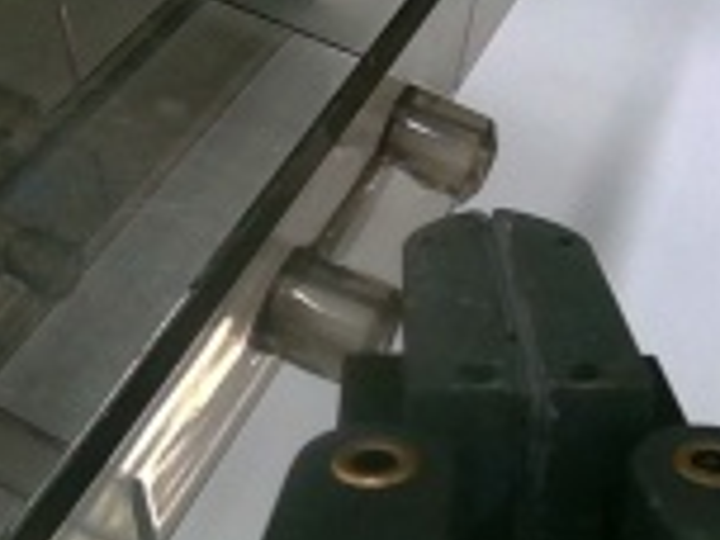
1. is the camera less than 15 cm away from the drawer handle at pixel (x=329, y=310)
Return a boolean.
True
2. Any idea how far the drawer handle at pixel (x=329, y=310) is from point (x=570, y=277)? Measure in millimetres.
About 23 mm.
